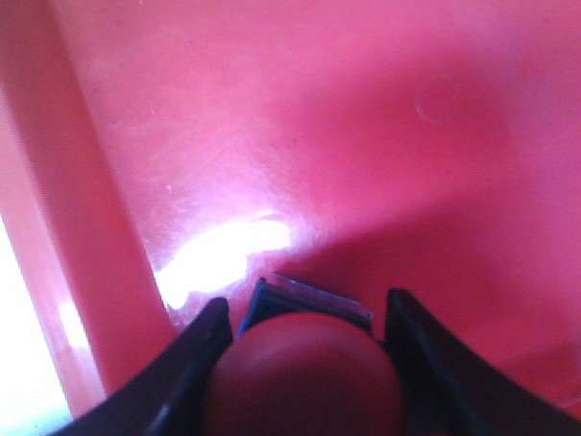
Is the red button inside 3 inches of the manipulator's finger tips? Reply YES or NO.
YES.
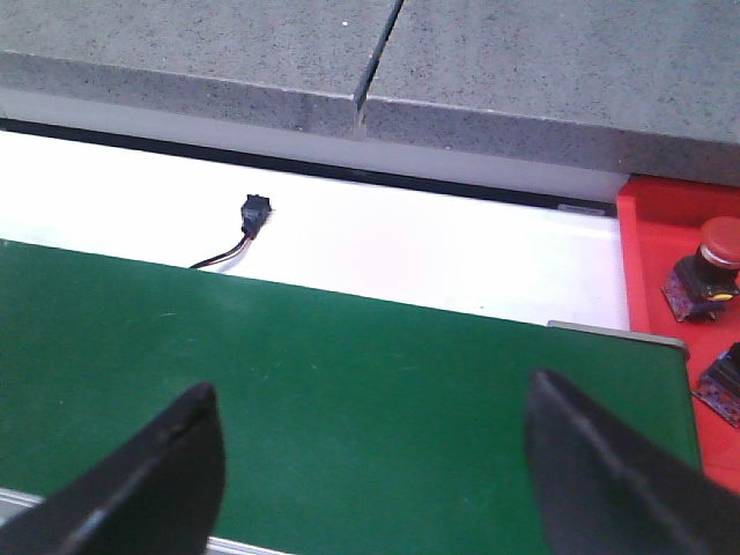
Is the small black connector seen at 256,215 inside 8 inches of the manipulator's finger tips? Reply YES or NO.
NO.
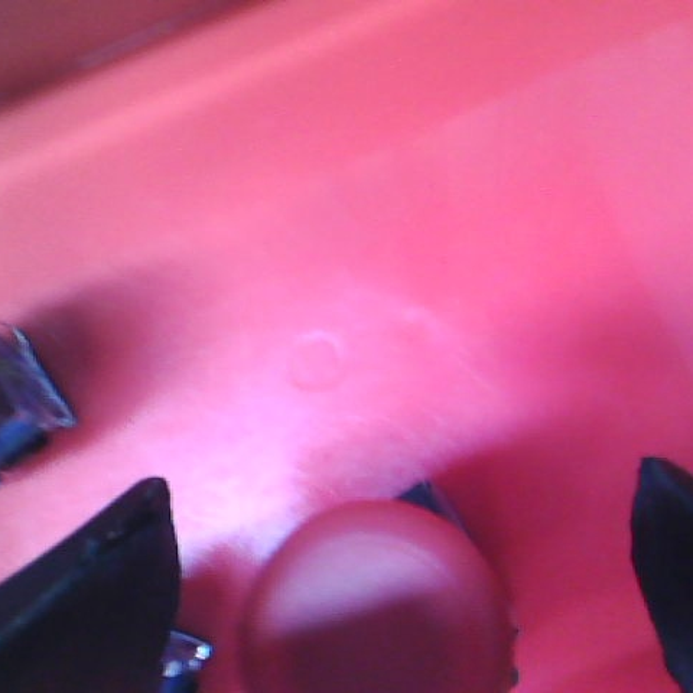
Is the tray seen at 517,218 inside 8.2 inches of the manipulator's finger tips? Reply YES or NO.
YES.
